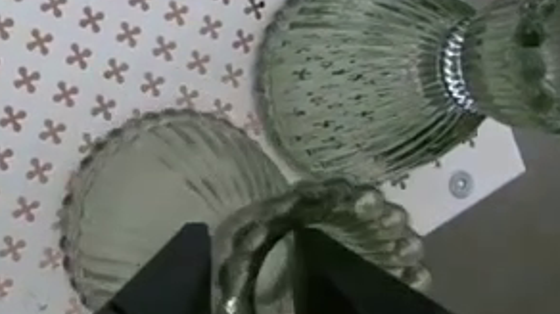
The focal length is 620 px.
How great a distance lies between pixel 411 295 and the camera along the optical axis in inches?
3.21

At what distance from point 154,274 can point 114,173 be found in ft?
0.295

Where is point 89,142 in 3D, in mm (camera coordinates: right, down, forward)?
(-53, -4, 168)

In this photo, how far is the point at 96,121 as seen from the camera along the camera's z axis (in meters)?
0.169

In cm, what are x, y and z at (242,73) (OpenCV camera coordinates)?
(-1.2, -2.5, 18.9)

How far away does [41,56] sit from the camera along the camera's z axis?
161 mm

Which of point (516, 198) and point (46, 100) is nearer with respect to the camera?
point (46, 100)

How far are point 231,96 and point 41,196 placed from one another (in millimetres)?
63

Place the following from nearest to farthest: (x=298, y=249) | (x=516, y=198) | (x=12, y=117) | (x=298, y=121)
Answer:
(x=298, y=249) < (x=12, y=117) < (x=298, y=121) < (x=516, y=198)

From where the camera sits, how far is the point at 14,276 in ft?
0.526

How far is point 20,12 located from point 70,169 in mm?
44

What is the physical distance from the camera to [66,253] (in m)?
0.167

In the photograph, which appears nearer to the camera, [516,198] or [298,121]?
[298,121]

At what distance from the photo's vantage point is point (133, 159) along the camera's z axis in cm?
16.8

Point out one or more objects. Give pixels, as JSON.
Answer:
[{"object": "green glass candle stick holder", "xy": [165, 217]}]

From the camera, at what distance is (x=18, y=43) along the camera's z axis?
0.159 meters

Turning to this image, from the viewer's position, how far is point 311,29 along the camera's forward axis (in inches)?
7.38

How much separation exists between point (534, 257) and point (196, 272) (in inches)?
66.38
